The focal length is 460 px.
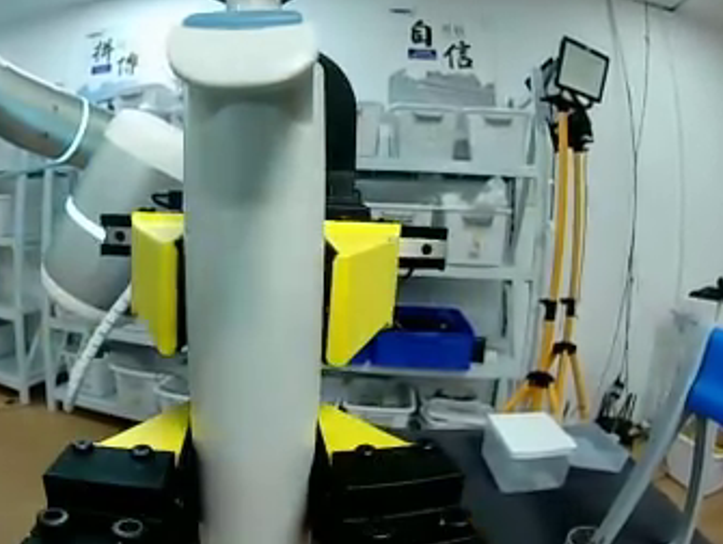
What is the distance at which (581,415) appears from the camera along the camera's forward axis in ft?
6.811

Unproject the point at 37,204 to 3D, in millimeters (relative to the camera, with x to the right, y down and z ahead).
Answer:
(-1854, -382, 2130)

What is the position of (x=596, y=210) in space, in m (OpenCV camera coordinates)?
(1.356, -0.314, 2.325)

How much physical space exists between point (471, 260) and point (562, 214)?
416 mm

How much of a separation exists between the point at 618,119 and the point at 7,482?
355.0cm

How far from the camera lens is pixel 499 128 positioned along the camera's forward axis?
1794 millimetres

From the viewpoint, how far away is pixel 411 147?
1.857 meters

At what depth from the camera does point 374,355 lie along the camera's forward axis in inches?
72.89

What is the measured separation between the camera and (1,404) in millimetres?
1868

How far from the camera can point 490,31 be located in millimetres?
2270

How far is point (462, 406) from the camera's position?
6.785 ft

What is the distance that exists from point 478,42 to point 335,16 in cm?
82.2

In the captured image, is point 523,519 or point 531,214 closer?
point 523,519

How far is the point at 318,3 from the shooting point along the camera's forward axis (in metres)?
2.288

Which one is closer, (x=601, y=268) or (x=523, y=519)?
(x=523, y=519)

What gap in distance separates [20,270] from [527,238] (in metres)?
2.625

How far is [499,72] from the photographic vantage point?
228.8cm

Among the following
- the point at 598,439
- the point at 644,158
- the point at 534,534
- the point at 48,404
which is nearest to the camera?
the point at 534,534

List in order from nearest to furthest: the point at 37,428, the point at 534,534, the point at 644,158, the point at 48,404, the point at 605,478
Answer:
the point at 534,534 → the point at 605,478 → the point at 37,428 → the point at 48,404 → the point at 644,158

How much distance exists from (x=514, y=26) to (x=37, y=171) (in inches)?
113.52

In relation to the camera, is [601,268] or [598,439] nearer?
[598,439]

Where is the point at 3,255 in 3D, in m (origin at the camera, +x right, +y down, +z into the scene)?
(-2.420, -0.076, 2.407)

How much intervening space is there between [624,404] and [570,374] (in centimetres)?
49.0
